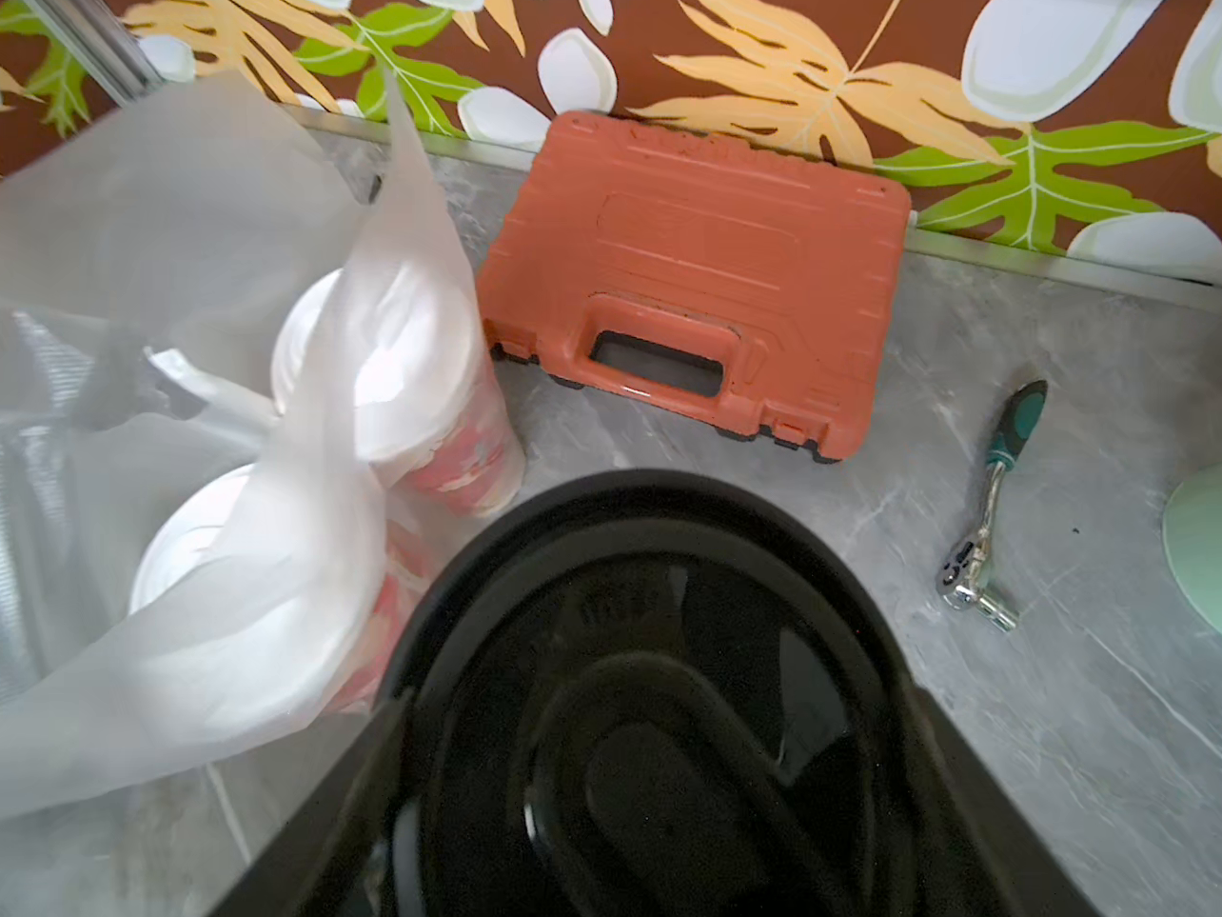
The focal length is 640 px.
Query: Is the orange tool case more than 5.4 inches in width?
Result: Yes
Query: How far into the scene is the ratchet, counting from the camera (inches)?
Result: 15.1 inches
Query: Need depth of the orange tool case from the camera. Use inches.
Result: 16.4 inches
